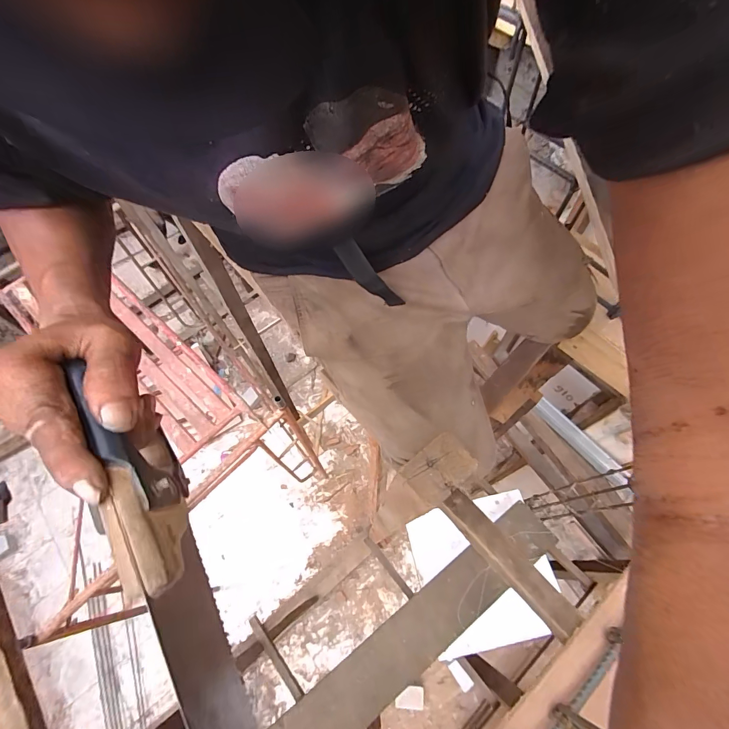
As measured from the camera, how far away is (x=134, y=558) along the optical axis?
17.8cm

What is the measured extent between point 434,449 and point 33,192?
1.350 feet

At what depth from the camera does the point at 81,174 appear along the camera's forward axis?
0.819ft

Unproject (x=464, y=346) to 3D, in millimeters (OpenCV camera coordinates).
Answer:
(136, -24, 515)

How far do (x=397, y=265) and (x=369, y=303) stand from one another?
0.179 ft

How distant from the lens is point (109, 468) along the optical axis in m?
0.20

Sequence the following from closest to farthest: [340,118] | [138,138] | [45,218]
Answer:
[340,118] < [138,138] < [45,218]

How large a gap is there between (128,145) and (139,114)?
0.88 inches

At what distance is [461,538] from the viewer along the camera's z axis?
59.92 inches

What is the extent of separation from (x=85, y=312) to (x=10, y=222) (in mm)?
148

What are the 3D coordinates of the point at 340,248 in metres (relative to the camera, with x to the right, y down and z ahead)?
(-0.023, -0.114, 0.371)

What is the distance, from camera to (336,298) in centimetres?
44.2

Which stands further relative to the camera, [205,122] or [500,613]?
[500,613]

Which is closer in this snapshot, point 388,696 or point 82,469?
point 82,469

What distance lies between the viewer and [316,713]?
4.136 ft

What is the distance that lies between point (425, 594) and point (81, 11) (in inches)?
63.19

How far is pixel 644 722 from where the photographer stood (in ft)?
0.24

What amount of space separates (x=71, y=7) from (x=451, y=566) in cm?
160.7

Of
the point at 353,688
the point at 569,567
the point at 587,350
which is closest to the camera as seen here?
the point at 587,350

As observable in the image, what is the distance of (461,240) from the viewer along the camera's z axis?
469 millimetres

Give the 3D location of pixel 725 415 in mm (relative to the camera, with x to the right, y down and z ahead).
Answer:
(63, 9, 66)

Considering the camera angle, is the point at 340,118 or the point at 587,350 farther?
the point at 587,350

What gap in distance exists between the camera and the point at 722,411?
0.07 meters
